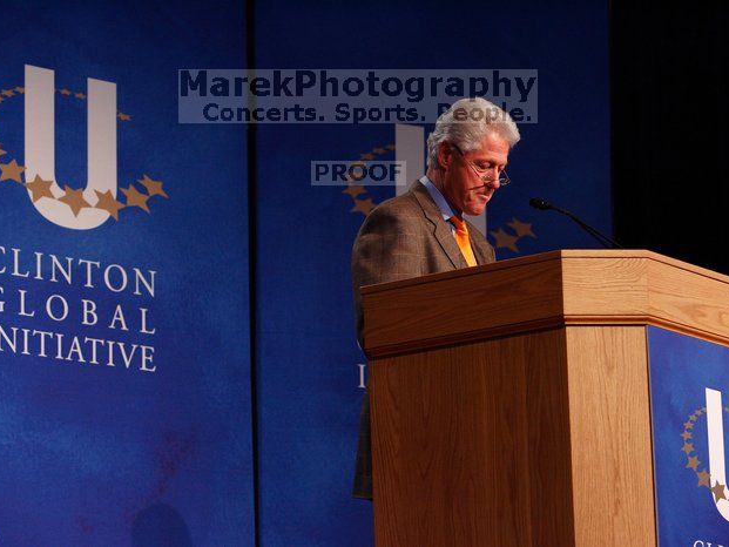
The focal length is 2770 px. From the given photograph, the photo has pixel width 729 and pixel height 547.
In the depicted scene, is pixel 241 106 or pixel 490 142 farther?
pixel 241 106

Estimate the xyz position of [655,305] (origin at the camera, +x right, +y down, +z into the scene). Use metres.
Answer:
(0.50, 0.06, 4.80)

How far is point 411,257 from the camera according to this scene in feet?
20.2

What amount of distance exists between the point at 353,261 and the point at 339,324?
106 inches

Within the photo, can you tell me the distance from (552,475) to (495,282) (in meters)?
0.45

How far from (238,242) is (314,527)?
96 cm

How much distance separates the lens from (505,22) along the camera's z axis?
955cm

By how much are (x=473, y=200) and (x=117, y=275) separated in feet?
6.26

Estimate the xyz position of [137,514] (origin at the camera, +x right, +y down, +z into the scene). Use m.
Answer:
(-0.67, 0.71, 8.15)

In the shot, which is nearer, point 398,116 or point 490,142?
point 490,142

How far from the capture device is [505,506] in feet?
15.9

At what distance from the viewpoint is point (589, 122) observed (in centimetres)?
952

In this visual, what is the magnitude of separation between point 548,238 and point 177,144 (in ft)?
4.43

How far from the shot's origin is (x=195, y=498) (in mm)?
8382

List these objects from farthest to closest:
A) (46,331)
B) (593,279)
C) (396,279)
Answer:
1. (46,331)
2. (396,279)
3. (593,279)

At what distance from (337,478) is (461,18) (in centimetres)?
176

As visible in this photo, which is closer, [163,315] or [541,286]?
[541,286]

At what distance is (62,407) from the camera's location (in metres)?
8.05

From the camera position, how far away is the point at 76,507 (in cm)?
797

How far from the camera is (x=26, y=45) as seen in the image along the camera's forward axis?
27.5 ft

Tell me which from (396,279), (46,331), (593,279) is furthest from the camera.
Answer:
(46,331)

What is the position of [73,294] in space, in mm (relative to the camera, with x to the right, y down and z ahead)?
(-863, 61, 8209)

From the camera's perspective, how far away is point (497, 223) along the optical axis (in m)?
9.36
